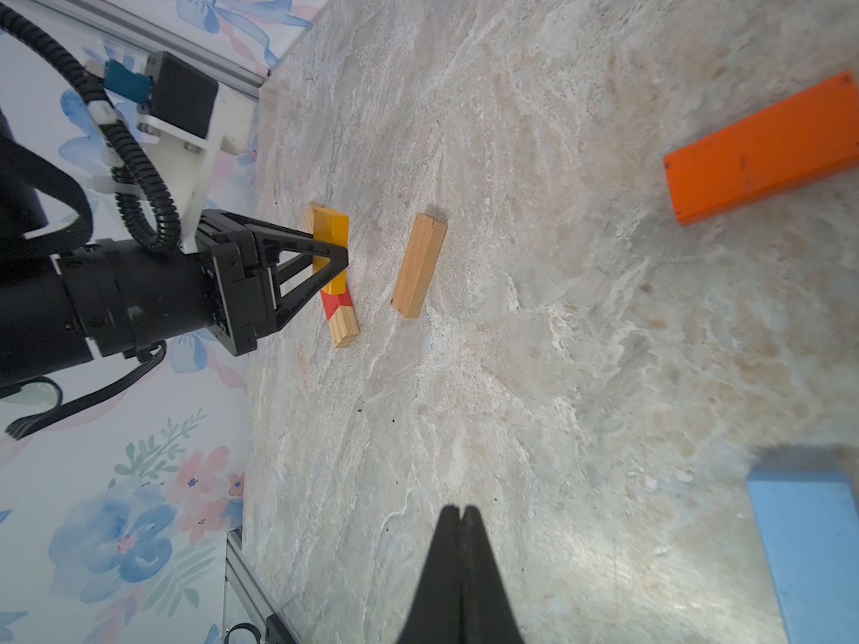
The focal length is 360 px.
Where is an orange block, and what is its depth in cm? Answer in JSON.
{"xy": [806, 137], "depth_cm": 13.6}
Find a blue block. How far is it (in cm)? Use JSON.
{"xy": [813, 534], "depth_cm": 13.1}
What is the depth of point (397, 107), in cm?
33.4
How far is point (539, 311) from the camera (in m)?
0.23
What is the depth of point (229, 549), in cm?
60.8
